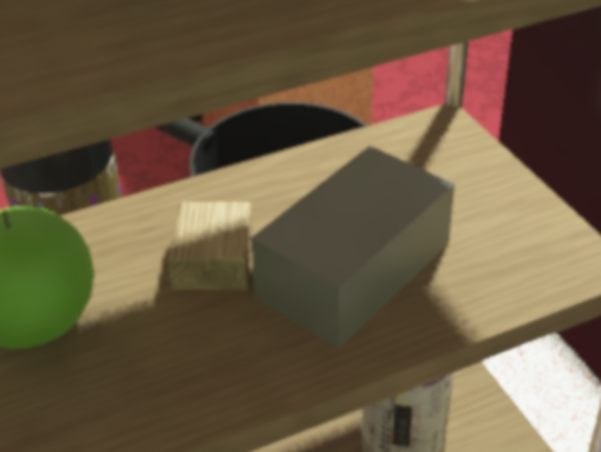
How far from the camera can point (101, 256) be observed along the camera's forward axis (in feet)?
1.786

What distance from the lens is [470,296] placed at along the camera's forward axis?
514 millimetres

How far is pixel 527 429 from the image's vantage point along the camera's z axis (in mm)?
693

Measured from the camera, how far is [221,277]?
514mm

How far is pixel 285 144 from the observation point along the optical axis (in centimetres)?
91.0

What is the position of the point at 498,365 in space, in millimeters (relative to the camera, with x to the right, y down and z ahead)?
(157, 110, 761)

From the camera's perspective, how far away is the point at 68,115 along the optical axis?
307 mm

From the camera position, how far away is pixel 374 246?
48.1 cm

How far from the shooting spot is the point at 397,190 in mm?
515

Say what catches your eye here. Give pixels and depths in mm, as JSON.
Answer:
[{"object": "block", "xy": [212, 246], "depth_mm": 512}]
